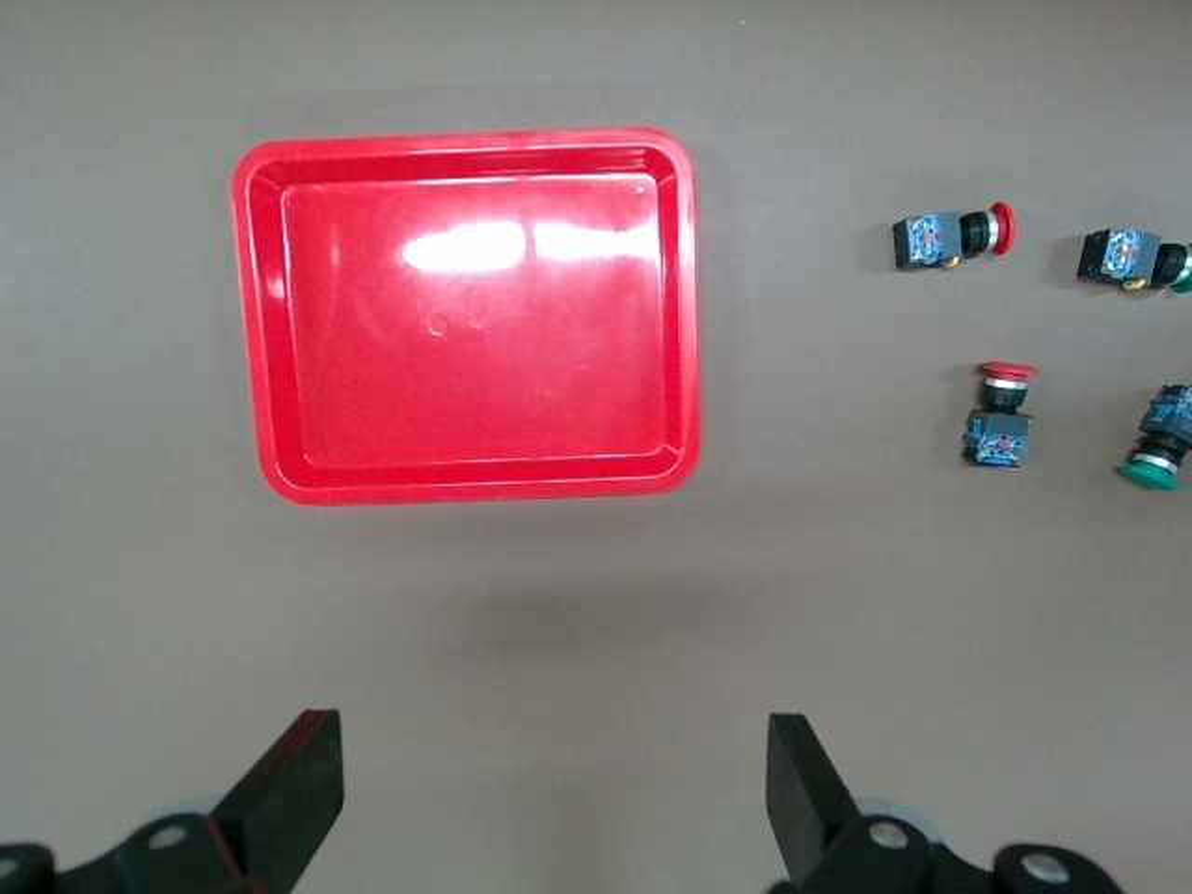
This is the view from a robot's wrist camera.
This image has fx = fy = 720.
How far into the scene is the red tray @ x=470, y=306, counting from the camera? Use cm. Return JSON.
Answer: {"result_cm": 55.3}
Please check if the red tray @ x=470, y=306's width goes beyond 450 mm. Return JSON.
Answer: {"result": false}
